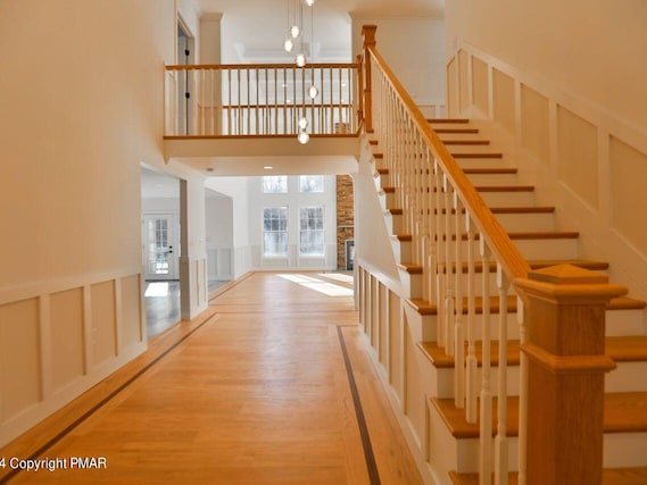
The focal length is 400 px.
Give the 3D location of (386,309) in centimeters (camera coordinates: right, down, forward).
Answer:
(49, 52, 310)

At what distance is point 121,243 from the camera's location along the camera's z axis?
383cm

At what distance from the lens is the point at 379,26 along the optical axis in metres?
7.28

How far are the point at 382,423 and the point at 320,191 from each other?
11.2 meters

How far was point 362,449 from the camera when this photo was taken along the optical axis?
92.3 inches

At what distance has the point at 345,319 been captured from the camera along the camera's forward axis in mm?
5759

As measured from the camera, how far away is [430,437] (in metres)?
1.87

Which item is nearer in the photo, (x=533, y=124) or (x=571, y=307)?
(x=571, y=307)

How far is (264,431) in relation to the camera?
2.55 m

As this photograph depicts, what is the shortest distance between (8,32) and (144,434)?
2579 millimetres

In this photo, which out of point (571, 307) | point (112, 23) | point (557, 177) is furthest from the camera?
point (112, 23)

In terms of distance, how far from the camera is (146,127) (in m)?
4.41

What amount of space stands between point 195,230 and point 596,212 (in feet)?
17.2

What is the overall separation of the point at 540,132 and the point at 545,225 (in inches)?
30.3

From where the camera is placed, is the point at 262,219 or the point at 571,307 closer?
the point at 571,307

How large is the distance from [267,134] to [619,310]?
4264mm

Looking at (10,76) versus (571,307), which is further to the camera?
(10,76)

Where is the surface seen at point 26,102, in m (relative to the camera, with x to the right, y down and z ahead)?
(-1.88, -0.89, 2.56)

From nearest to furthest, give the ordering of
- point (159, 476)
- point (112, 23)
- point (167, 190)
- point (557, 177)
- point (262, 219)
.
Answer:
point (159, 476) < point (557, 177) < point (112, 23) < point (167, 190) < point (262, 219)

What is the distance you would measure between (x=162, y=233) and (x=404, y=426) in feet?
35.3

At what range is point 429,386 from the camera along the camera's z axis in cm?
181

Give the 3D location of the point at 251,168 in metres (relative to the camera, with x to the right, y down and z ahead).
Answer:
(-1.12, -1.16, 6.30)

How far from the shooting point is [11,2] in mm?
2453
